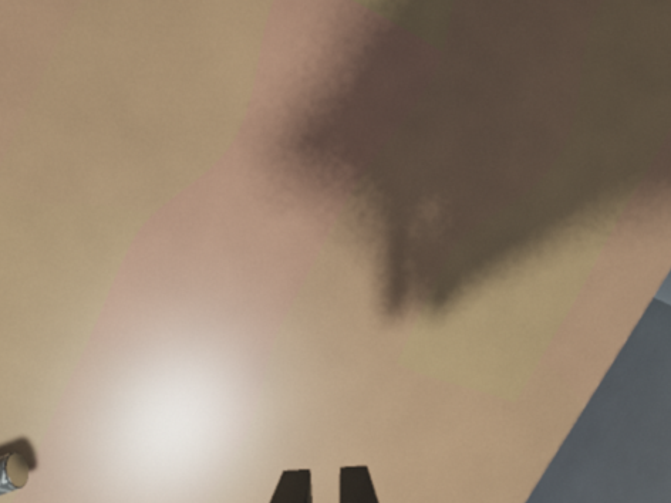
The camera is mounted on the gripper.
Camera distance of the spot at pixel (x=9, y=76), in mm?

167 millimetres

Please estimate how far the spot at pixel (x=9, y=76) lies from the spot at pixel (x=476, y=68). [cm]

12.8 centimetres

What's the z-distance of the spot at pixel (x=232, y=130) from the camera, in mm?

169 millimetres

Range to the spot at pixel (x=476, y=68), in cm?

16.7 centimetres

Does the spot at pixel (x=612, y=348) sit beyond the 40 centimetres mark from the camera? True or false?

false

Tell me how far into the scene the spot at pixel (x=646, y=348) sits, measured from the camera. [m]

0.705 metres

